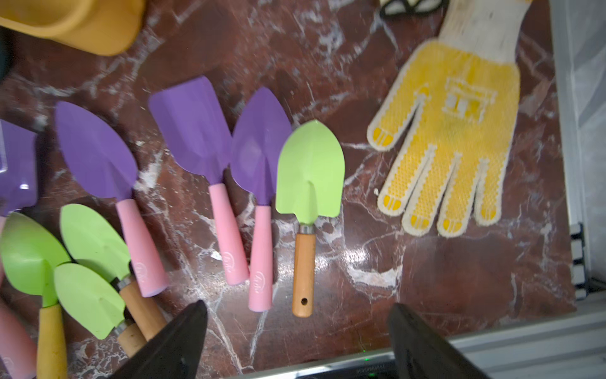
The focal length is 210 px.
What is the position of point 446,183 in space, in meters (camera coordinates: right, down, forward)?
(0.163, -0.007, 0.230)

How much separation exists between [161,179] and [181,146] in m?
0.05

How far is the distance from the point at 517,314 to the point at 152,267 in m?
0.42

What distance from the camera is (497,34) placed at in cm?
20.9

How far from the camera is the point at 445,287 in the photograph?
0.25 metres

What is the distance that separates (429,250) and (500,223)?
82 millimetres

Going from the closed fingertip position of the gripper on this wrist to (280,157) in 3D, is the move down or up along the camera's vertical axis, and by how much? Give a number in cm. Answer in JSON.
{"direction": "up", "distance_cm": 8.4}

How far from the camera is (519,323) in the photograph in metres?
0.25

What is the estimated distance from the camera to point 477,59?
0.21 meters

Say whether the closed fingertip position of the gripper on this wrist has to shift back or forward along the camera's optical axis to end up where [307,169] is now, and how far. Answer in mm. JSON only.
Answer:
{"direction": "forward", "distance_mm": 140}

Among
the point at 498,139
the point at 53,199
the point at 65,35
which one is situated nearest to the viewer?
the point at 65,35

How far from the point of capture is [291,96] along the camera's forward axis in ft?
0.77

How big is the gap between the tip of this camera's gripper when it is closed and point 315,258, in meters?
0.14

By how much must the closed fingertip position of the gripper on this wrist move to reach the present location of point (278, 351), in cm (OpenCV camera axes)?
(-2.3, 13.8, 17.2)

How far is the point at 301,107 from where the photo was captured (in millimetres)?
236

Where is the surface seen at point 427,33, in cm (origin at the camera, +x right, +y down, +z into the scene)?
(13.7, -15.2, 22.1)

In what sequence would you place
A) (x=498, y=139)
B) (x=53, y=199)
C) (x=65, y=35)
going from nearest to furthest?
(x=65, y=35) < (x=498, y=139) < (x=53, y=199)

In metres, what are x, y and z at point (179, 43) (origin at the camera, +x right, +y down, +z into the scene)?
(-0.127, -0.150, 0.232)

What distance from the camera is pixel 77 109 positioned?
227 millimetres

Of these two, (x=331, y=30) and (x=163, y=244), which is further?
(x=163, y=244)

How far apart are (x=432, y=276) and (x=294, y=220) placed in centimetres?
17.3

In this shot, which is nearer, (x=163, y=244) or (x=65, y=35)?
(x=65, y=35)

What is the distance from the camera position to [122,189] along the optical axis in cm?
24.5

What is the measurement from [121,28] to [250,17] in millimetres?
126

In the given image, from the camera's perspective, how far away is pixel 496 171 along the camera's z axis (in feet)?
0.74

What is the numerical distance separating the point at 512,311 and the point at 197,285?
1.234ft

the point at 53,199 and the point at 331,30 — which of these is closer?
the point at 331,30
